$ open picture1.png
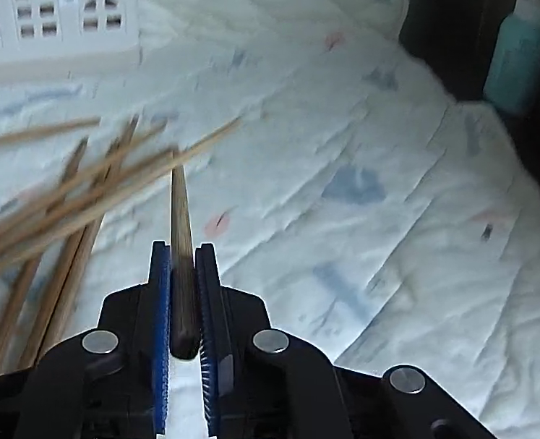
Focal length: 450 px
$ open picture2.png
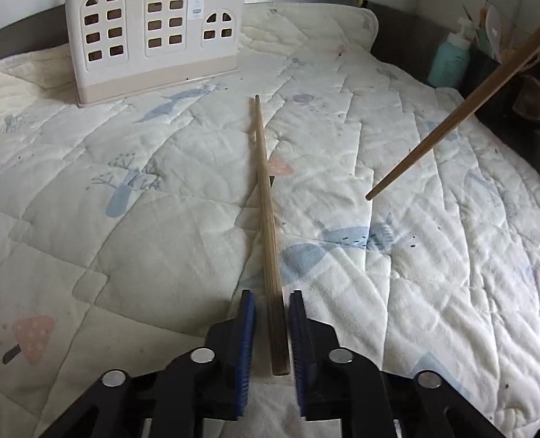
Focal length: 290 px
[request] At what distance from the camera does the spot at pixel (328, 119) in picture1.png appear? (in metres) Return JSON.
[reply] {"answer_m": 0.355}
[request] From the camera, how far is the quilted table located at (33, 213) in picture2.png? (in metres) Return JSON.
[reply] {"answer_m": 0.142}
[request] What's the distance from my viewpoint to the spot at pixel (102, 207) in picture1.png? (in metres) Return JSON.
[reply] {"answer_m": 0.252}
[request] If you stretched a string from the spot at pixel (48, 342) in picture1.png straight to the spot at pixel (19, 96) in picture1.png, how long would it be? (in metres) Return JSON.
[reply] {"answer_m": 0.267}
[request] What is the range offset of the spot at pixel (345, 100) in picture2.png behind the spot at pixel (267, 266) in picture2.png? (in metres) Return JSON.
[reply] {"answer_m": 0.155}
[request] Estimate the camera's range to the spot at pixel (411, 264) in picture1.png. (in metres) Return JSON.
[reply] {"answer_m": 0.248}
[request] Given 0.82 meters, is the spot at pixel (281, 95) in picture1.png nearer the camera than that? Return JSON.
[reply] {"answer": true}
